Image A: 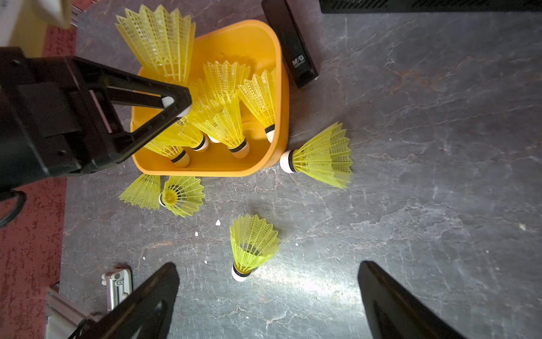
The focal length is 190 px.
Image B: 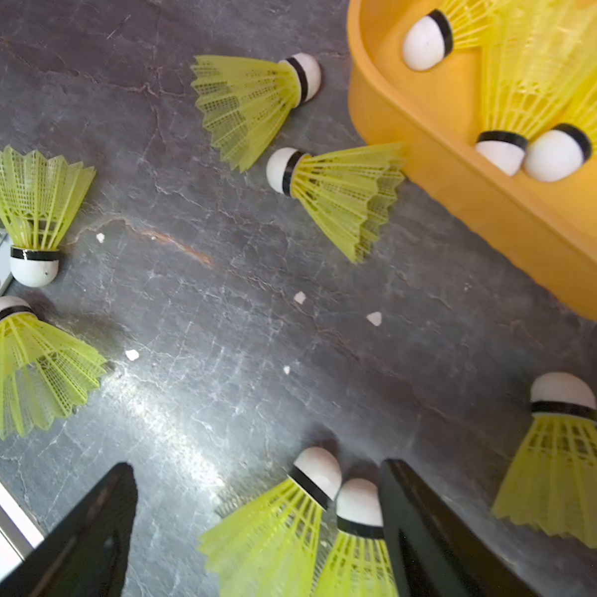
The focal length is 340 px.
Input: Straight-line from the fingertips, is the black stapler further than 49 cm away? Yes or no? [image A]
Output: no
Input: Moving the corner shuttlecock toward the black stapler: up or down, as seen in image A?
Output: up
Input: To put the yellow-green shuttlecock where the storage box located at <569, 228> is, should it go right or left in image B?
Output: right
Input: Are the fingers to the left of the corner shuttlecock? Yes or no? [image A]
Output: yes
